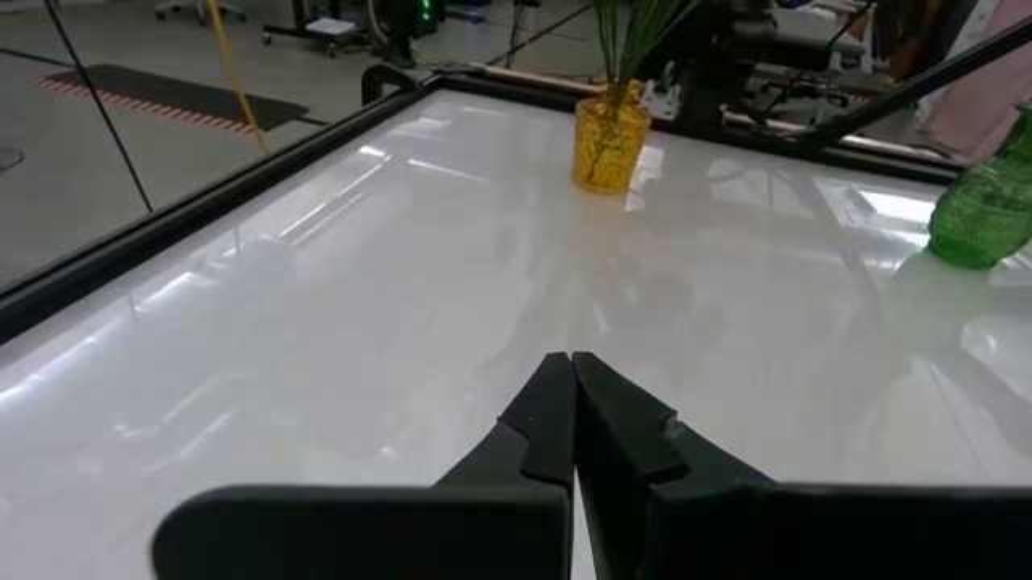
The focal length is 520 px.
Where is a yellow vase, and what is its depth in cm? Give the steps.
Location: (610, 136)
Opposite edges: (576, 136), (644, 139)
Size in the image = √((644 − 576)² + (139 − 136)²) = 68 px
True size ≈ 6.4 cm
Distance from the camera = focal length × true size ÷ size in the image = 520 × 6.4 ÷ 68 = 48.9 cm
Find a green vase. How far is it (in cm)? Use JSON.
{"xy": [979, 226], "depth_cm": 44.5}
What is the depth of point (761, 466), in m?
0.274
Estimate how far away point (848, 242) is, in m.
0.492
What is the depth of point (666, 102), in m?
0.688
